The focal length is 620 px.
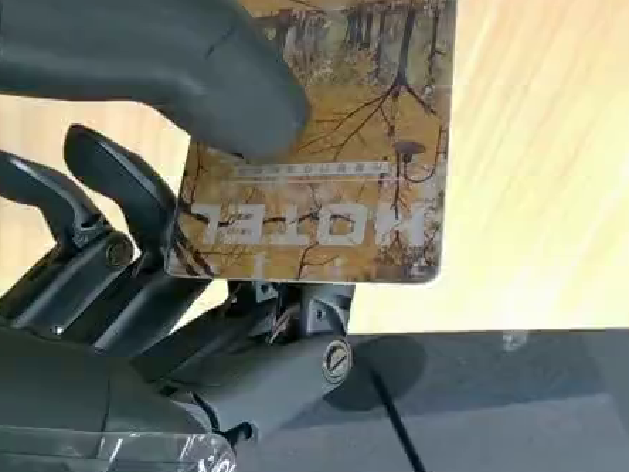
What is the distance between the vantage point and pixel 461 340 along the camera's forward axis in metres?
1.69

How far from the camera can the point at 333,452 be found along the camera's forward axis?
187.9cm

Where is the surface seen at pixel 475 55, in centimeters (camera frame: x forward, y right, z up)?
(25.1, 6.6, 7.4)

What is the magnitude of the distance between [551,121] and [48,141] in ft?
0.71

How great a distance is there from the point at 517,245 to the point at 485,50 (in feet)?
0.39

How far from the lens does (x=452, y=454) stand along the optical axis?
82.31 inches

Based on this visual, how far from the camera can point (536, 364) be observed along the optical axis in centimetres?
188.7

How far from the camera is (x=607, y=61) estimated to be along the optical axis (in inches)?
10.70

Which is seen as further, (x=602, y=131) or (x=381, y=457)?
(x=381, y=457)

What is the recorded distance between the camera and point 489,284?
1.114 feet

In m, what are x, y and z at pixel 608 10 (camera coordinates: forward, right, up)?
(0.256, 0.123, 0.094)

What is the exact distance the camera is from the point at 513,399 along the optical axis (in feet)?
6.47

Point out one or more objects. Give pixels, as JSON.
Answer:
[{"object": "card", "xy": [322, 107]}]

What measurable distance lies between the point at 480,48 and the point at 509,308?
16.5cm

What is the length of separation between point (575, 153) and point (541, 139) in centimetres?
2.4

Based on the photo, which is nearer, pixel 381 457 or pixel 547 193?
pixel 547 193

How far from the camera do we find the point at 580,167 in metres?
0.31

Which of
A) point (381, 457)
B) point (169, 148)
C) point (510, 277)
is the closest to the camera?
point (169, 148)
